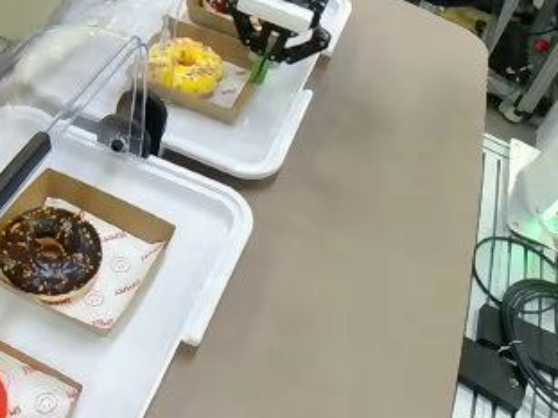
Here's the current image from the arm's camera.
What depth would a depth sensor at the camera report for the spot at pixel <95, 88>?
Roughly 46 centimeters.
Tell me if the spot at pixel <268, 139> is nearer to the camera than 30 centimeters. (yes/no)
No.
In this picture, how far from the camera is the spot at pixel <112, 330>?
Roughly 53 centimeters.
